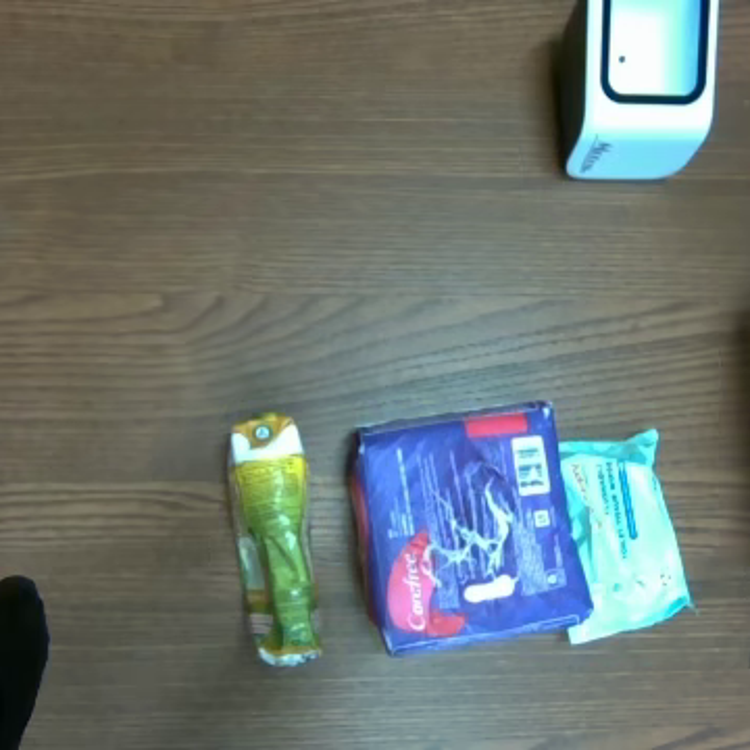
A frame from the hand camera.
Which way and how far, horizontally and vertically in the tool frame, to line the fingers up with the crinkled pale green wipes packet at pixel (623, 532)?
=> 5.8 in to the right, 7.8 in down
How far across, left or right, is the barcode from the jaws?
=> 3.2 in to the right
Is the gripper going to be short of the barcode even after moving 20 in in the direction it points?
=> no
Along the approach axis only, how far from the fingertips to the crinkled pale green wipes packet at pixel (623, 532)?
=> 10.4 in
